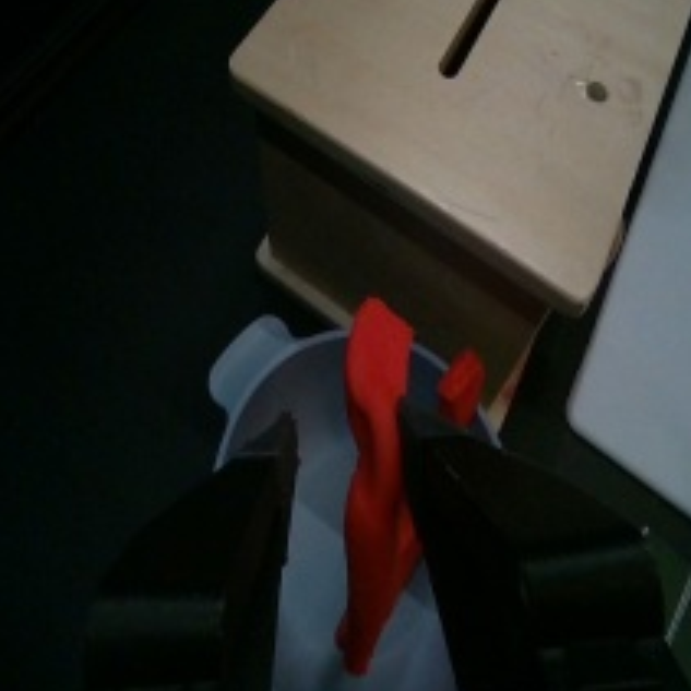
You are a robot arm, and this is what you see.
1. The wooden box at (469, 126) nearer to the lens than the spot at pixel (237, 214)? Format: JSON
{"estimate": true}
